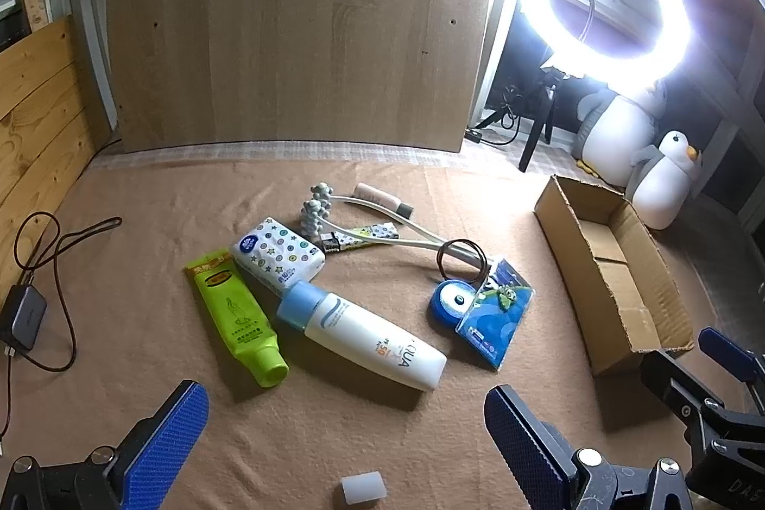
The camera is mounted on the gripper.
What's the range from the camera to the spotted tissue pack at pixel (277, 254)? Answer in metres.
0.302 m
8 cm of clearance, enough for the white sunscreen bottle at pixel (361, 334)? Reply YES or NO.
YES
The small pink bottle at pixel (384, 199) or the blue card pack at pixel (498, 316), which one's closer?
The blue card pack
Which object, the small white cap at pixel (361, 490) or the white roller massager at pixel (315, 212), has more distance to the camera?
The white roller massager
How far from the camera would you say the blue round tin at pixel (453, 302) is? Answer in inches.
12.0 in
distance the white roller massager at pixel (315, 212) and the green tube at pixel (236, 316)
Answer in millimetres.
126 mm
